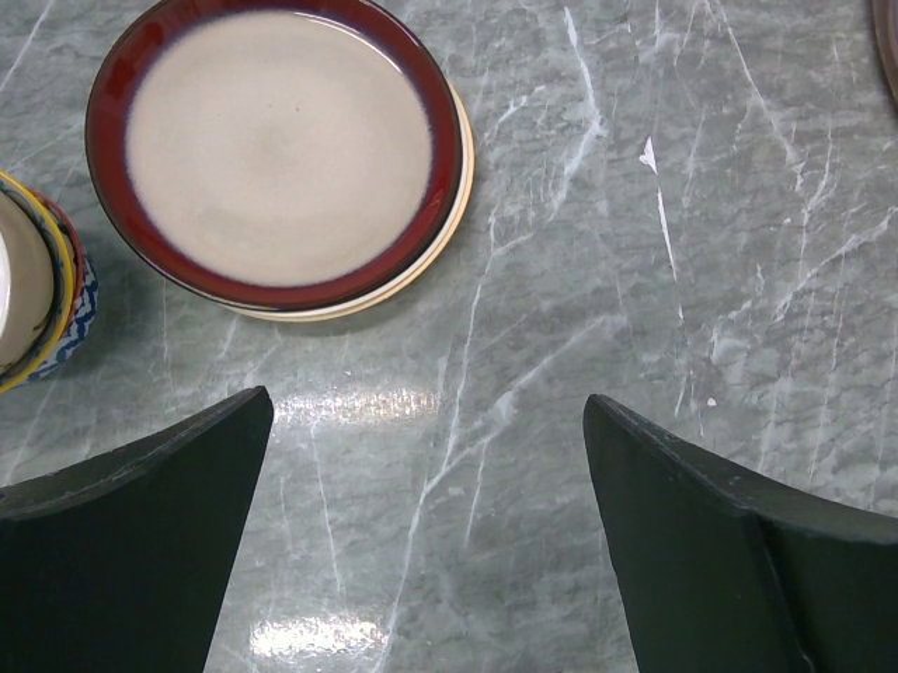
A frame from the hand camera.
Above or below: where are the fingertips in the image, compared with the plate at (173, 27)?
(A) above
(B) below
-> (B) below
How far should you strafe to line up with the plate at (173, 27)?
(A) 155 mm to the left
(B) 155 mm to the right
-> (A) 155 mm to the left
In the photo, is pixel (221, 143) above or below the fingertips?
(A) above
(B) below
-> (A) above
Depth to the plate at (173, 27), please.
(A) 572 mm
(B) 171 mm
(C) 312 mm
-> (C) 312 mm
